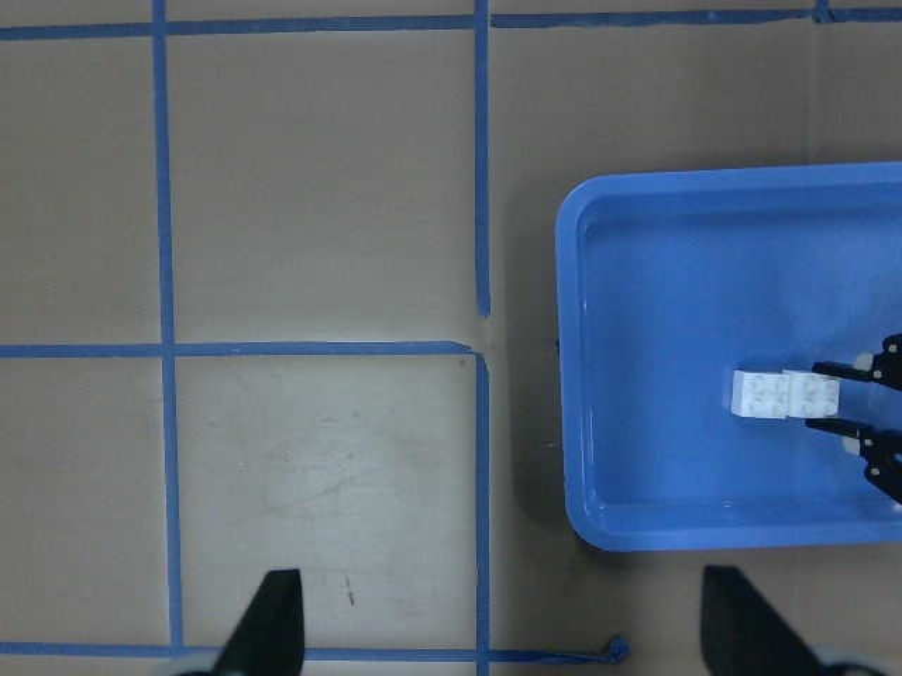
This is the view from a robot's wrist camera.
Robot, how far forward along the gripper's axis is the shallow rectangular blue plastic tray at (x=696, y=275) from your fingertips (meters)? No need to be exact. 0.33 meters from the fingertips.
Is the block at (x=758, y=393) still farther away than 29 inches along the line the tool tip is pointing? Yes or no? No.
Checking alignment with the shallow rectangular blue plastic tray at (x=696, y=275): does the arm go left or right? Pretty sure it's right.
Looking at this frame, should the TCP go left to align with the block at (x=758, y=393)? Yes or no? No.
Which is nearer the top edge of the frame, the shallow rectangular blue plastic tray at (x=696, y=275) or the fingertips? The shallow rectangular blue plastic tray at (x=696, y=275) is nearer the top of the frame than the fingertips.
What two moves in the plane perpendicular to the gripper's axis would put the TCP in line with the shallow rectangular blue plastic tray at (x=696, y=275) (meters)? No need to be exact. Move the gripper 0.16 meters right and 0.07 meters up.
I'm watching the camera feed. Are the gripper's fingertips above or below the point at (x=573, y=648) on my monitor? In the picture, the gripper's fingertips are above the point at (x=573, y=648).
